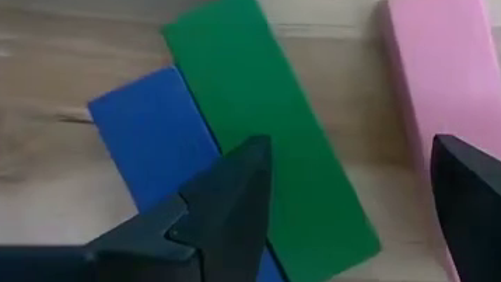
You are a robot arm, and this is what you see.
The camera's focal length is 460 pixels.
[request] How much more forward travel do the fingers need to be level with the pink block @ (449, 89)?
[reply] Roughly 10 millimetres.
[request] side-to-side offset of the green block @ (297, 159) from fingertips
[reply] Left by 14 millimetres.
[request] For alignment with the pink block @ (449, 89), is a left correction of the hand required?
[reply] No.
